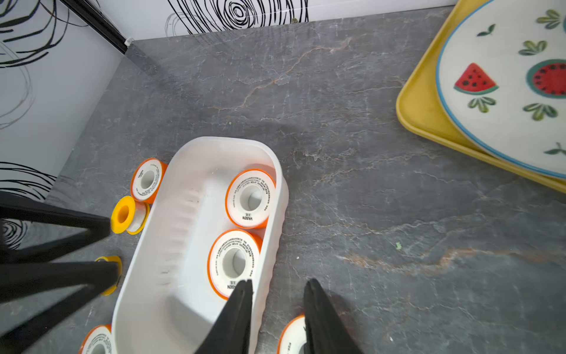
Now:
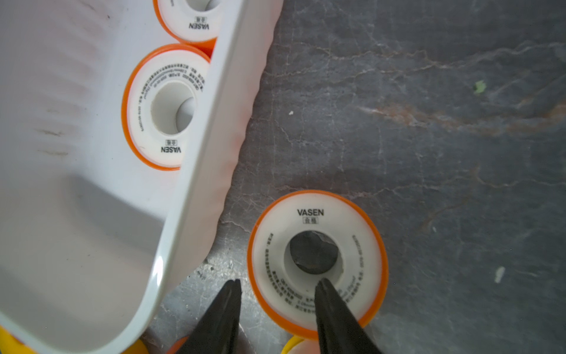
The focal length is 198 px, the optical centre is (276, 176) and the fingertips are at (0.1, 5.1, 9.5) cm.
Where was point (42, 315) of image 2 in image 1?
out of view
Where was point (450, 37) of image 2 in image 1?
[378, 216]
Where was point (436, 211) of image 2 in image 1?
[390, 325]
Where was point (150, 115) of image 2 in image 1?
[222, 266]
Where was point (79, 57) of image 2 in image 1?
[182, 226]
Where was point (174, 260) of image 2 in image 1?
out of view
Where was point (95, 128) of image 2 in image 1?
[185, 265]
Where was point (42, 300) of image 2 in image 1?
out of view
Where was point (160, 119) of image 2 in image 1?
[226, 267]
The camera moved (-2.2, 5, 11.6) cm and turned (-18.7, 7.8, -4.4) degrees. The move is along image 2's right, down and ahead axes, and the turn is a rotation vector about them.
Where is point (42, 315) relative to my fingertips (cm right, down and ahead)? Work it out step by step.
In image 1: out of view, so can't triangulate
Depth by eye ≈ 10.9 cm
Right of the camera ≈ -12.9 cm
Down from the camera ≈ 7.2 cm
From the fingertips = (right, down, depth) - fingertips = (-12.9, 7.2, 10.9) - (0.1, 5.1, 9.5) = (-13.0, 2.1, 1.4) cm
Is that point where the fingertips would close? no
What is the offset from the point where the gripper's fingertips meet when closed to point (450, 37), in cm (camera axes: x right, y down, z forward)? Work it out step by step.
In image 1: (378, 216)
Lens distortion: small, but non-square pixels can throw off triangulation
Depth by eye ≈ 11.4 cm
Right of the camera ≈ 10.0 cm
Down from the camera ≈ -7.5 cm
From the fingertips = (right, down, depth) - fingertips = (10.0, -7.5, 11.4) - (0.1, 5.1, 9.5) = (9.9, -12.6, 1.9) cm
Is that point where the fingertips would close? no
